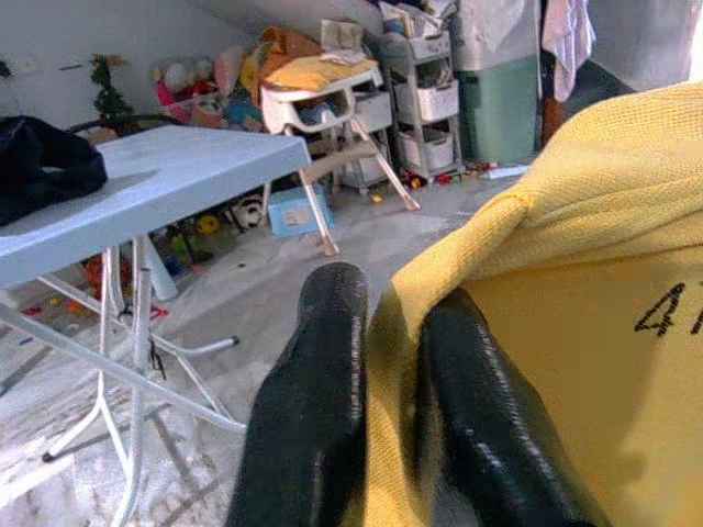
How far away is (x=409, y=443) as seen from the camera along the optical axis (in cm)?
7.7

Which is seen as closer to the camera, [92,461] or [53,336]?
[53,336]

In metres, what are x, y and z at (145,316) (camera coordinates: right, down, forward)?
(-0.401, 0.105, 0.849)

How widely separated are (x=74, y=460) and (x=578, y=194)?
4.524 ft

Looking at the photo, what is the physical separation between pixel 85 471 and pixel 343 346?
51.64 inches

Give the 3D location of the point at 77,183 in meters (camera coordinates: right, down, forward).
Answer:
(-0.413, -0.115, 0.658)

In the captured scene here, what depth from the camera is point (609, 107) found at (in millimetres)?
103

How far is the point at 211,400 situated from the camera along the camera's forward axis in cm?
106.8

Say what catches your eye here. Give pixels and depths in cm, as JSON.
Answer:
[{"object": "yellow cloth", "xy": [570, 287], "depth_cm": 11.2}]

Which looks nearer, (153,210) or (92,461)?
(153,210)

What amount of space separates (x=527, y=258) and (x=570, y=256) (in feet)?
0.049

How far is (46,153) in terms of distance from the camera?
643mm

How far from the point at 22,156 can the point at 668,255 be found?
2.478 ft

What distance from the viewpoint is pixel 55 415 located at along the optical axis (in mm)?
1277

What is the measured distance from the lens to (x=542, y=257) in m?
0.093

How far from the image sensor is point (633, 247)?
105 millimetres

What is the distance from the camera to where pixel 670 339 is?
122 millimetres

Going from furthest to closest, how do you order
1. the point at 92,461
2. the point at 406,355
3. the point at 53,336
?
the point at 92,461 > the point at 53,336 > the point at 406,355
